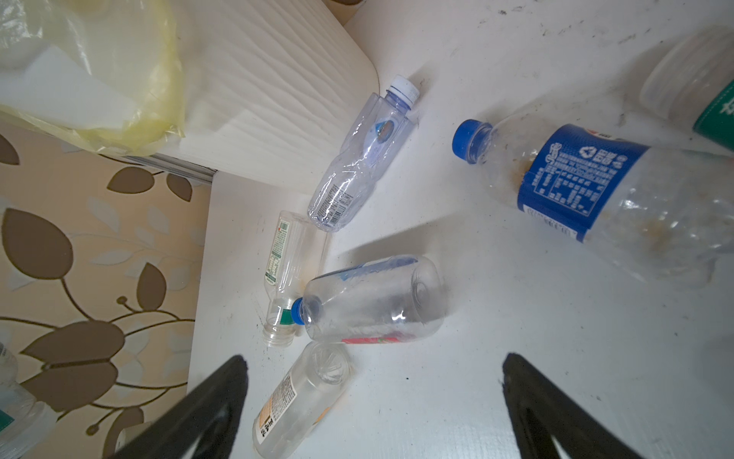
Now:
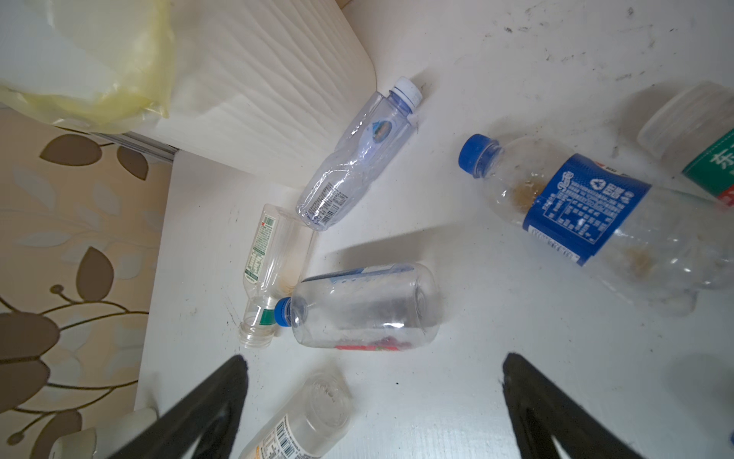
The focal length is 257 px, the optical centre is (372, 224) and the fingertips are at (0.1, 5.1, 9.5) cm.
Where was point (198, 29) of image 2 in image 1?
[203, 56]
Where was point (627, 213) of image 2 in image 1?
[620, 178]
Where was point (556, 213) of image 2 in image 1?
[546, 188]
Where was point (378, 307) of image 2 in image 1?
[379, 300]
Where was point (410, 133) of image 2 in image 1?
[410, 129]
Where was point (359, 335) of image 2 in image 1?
[363, 329]
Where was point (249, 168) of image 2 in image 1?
[266, 179]
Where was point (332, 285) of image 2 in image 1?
[337, 281]
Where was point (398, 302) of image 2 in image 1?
[397, 294]
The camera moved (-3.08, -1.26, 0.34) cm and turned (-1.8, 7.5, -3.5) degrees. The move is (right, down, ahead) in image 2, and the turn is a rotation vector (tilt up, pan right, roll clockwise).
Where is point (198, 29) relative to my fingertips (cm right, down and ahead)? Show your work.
Same point in image 1: (203, 56)
Lens distortion: small
With the camera's turn undone = (203, 56) rotated by (1.8, -7.5, 3.5) degrees = (158, 14)
Shift in x = 158 - 198 = -40 px
Pixels from centre = 158 - 372 = -214 px
Depth = (focal length × move right - pixels from centre × move ahead) / shift = (257 × (-3.08) - (-214) × 0.34) / (-40) = (-791.56 - (-72.76)) / (-40) = -718.8 / (-40) = 18.0 cm
Right of the camera ≈ -12.3 cm
Down from the camera ≈ -12.8 cm
From the fingertips = (right, down, depth) - fingertips = (-12.3, -12.8, 18.0) - (0.1, 5.1, 9.5) = (-12.4, -17.9, 8.5) cm
Is that point where the fingertips would close? no
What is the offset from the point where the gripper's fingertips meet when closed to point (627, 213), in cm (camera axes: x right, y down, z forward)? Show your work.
Same point in image 1: (620, 178)
Lens distortion: small
With the camera's turn undone = (620, 178) rotated by (1.8, -7.5, 3.5) degrees = (565, 188)
Shift in x = 565 - 627 = -62 px
Pixels from centre = 565 - 372 = 193 px
Depth = (focal length × move right - pixels from centre × move ahead) / shift = (257 × (-3.08) - 193 × 0.34) / (-62) = (-791.56 - 65.62) / (-62) = -857.18 / (-62) = 13.8 cm
Right of the camera = (x - centre x) × depth / focal length = (627 - 372) × 13.8 / 257 = 13.7 cm
Down from the camera = (y - centre y) × depth / focal length = (213 - 224) × 13.8 / 257 = -0.6 cm
From the fingertips = (right, down, depth) - fingertips = (13.7, -0.6, 13.8) - (0.1, 5.1, 9.5) = (13.6, -5.7, 4.3) cm
Is that point where the fingertips would close? no
